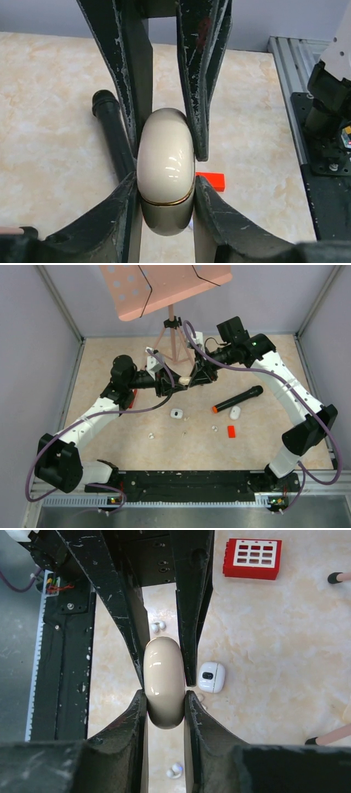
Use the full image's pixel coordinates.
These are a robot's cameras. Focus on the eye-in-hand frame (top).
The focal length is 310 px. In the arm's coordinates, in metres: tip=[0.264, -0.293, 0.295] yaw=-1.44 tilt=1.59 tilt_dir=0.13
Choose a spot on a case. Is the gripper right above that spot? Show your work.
Case: pixel (166, 159)
Going straight down, the gripper lands at: (166, 183)
Offset right in the picture ≈ 0.000 m
Offset up in the picture ≈ -0.012 m, after correcting for the viewing angle (in raw pixels, the point is above the landing spot)
Picture right, in the arm's axes = (cos(yaw), sin(yaw)) = (cos(-1.44), sin(-1.44)) = (0.130, -0.991)
Picture up, in the arm's axes = (-sin(yaw), cos(yaw)) = (0.991, 0.130)
Move = offset right * picture right + offset up * picture up = 0.000 * (0.130, -0.991) + (-0.012) * (0.991, 0.130) = (-0.012, -0.002) m
Target = tip + move = (0.264, -0.293) + (-0.012, -0.002) = (0.252, -0.295) m
Distance to move = sqrt((-0.012)^2 + (-0.002)^2) = 0.012 m
Lined up (within 0.02 m)? 0.012 < 0.02, so yes
